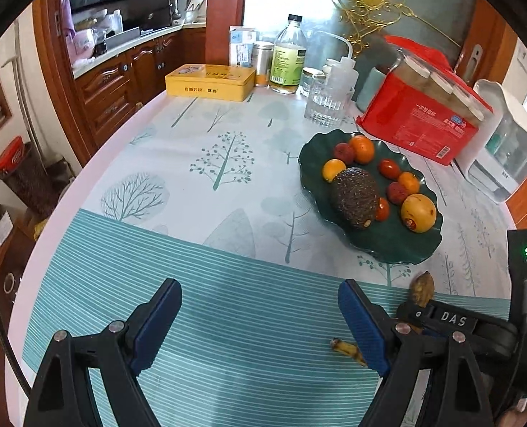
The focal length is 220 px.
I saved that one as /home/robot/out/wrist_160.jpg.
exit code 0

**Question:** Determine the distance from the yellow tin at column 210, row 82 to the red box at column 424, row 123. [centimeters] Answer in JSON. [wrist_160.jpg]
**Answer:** {"value_cm": 44.1}

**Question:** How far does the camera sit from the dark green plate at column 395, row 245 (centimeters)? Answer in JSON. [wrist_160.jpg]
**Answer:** {"value_cm": 24.0}

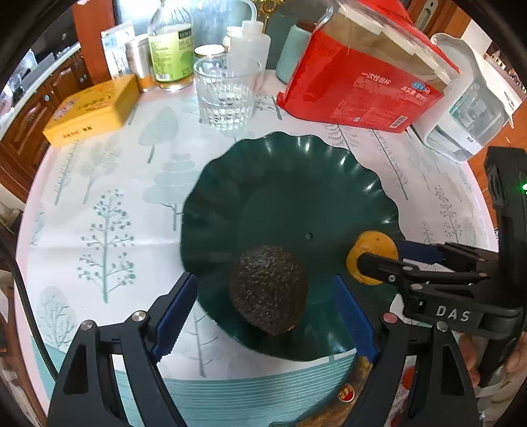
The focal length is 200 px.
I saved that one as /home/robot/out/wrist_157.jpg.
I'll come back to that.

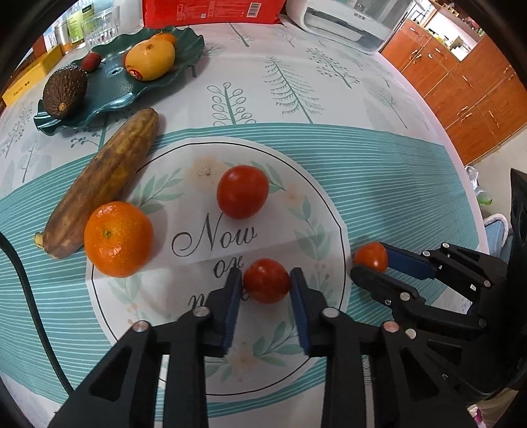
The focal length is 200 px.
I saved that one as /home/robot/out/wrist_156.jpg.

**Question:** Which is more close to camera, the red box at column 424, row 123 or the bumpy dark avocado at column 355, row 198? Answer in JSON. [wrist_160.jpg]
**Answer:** {"value": "bumpy dark avocado"}

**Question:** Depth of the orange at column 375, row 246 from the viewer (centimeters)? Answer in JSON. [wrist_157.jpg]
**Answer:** {"value_cm": 16.1}

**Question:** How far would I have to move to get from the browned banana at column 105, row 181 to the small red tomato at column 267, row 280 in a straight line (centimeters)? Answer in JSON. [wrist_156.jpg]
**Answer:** {"value_cm": 11.9}

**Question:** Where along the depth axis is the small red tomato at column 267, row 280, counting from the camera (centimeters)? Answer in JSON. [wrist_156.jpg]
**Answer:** {"value_cm": 11.1}

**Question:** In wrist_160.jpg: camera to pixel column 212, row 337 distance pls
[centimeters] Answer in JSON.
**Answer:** {"value_cm": 16.9}

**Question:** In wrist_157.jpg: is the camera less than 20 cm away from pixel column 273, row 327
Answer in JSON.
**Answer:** {"value": true}

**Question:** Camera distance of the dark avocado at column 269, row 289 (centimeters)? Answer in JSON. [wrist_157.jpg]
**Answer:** {"value_cm": 12.5}

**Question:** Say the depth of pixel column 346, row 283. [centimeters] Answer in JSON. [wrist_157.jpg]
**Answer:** {"value_cm": 9.9}

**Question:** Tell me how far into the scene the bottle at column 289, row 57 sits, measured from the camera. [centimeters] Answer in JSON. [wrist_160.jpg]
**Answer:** {"value_cm": 38.3}

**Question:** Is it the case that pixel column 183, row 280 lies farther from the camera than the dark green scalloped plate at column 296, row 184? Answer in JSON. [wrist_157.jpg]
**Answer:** {"value": false}

